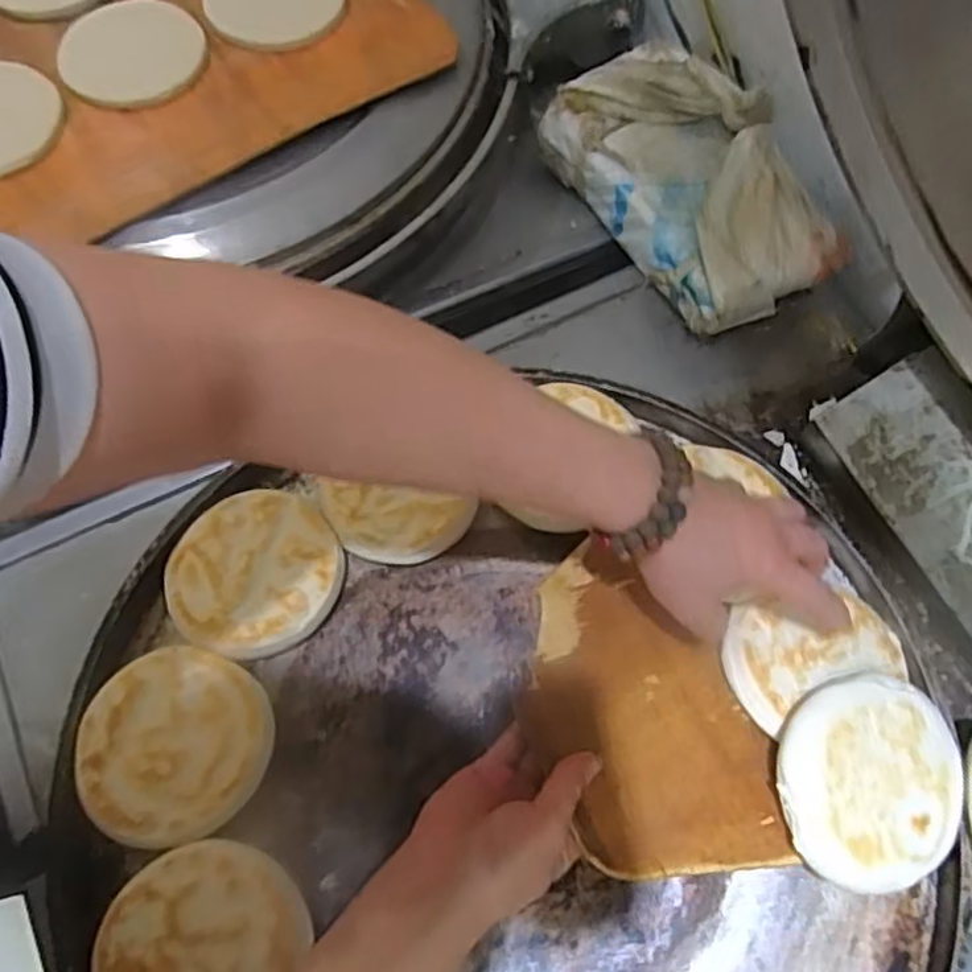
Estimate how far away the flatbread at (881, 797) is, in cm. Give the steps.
Edge pixels: (870, 673), (870, 894)
True size: about 12.4 cm
Size in pixels = 894 - 673 = 221 px
Focal length: about 790 px
Depth = focal length * true size / size in pixels = 790 * 12.4 / 221 = 44.3 cm
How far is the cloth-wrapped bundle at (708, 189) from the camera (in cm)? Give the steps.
Edge pixels: (600, 65), (799, 291)
True size: about 25.4 cm
Size in pixels = sqrt((799 - 600)^2 + (291 - 65)^2) = 301 px
Depth = focal length * true size / size in pixels = 790 * 25.4 / 301 = 66.7 cm
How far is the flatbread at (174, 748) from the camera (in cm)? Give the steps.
Edge pixels: (171, 645), (171, 848)
True size: about 12.3 cm
Size in pixels = 848 - 645 = 203 px
Depth = focal length * true size / size in pixels = 790 * 12.3 / 203 = 47.9 cm
